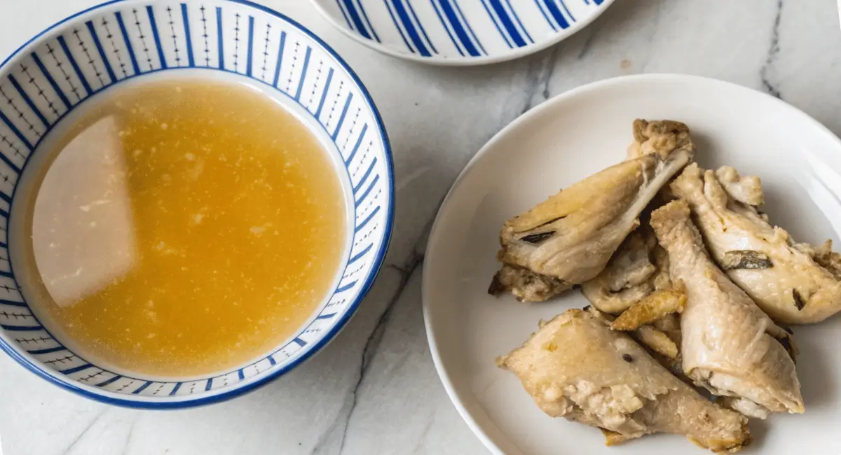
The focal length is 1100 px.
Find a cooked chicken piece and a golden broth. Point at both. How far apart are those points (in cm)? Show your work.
Cooked chicken piece: at (725, 324), depth ≈ 40.9 cm
Golden broth: at (185, 229), depth ≈ 43.4 cm
Offset across the image ≈ 21.0 cm
Depth offset = 43.4 - 40.9 = 2.5 cm
Straight-line distance = sqrt(offset across the image^2 + depth offset^2) = sqrt(21.0^2 + 2.5^2) = 21.1 cm
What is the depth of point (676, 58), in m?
0.480
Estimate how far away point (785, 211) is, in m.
0.447
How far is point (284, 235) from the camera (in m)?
0.432
